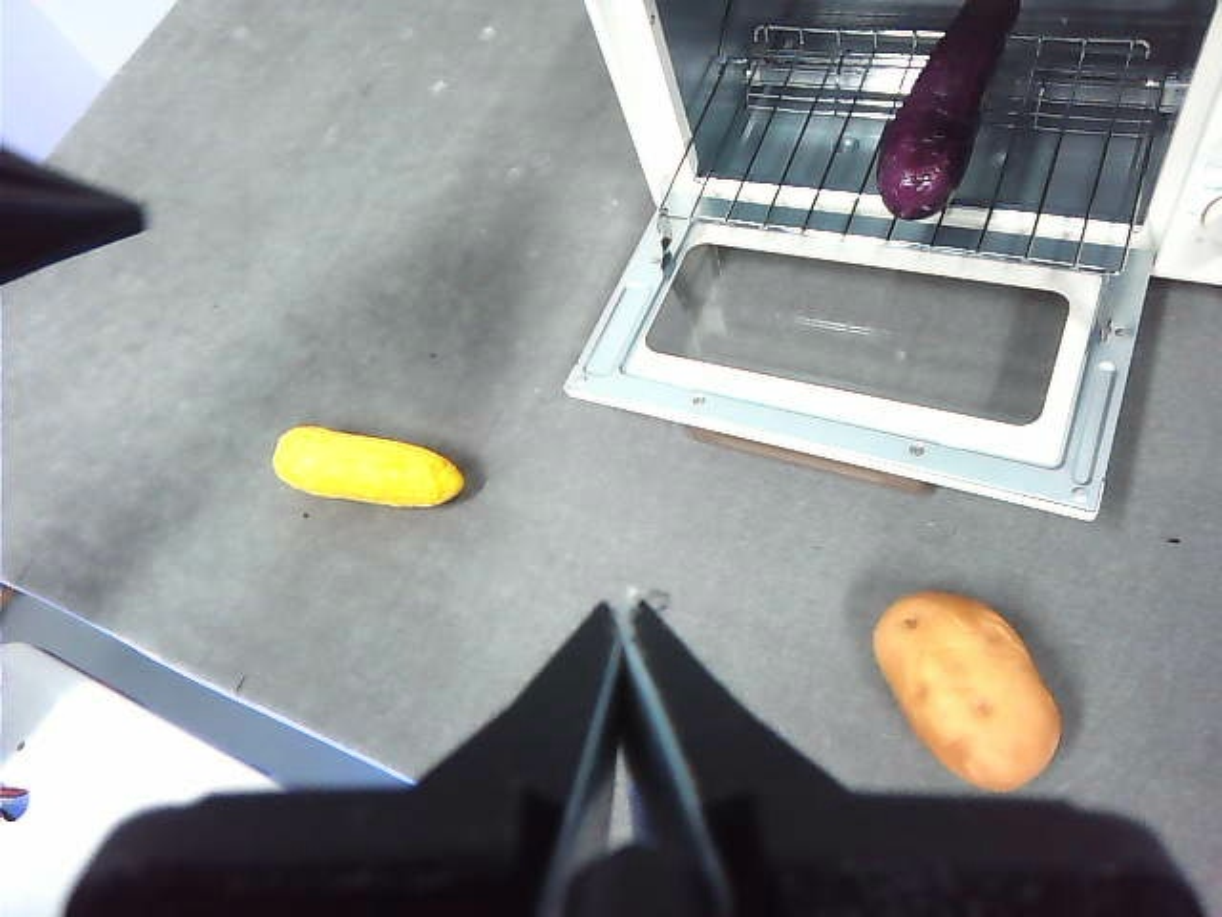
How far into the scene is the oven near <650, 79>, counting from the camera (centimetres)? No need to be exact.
About 48 centimetres.
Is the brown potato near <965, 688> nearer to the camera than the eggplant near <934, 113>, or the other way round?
The nearer one is the brown potato.
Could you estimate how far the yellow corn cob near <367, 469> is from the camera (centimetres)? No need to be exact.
Its depth is about 53 centimetres.
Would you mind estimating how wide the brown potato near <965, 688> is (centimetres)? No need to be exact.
I'd estimate 6 centimetres.
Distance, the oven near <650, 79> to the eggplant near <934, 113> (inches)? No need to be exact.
Roughly 6 inches in a straight line.
